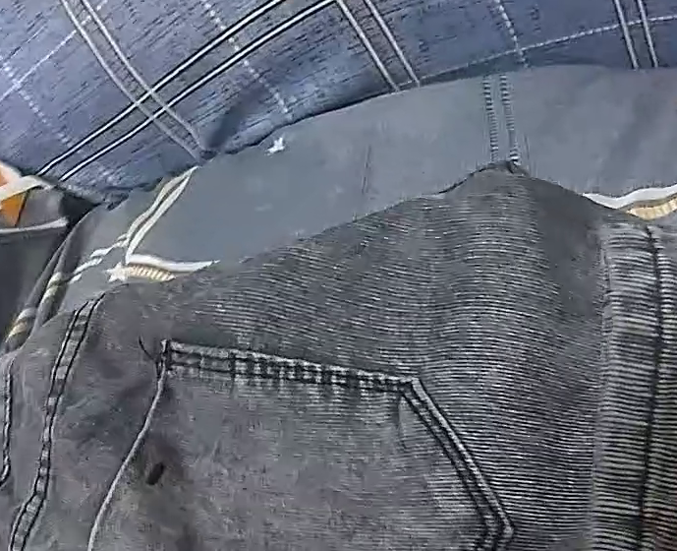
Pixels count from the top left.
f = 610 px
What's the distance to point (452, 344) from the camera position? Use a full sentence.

Looking through the camera, point (452, 344) is about 21 cm away.

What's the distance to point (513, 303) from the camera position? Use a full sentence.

Looking through the camera, point (513, 303) is about 21 cm away.

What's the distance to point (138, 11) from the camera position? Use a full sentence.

Looking through the camera, point (138, 11) is about 36 cm away.

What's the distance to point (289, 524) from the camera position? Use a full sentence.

Looking through the camera, point (289, 524) is about 18 cm away.

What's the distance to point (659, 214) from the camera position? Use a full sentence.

Looking through the camera, point (659, 214) is about 23 cm away.

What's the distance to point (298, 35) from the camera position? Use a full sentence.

Looking through the camera, point (298, 35) is about 36 cm away.

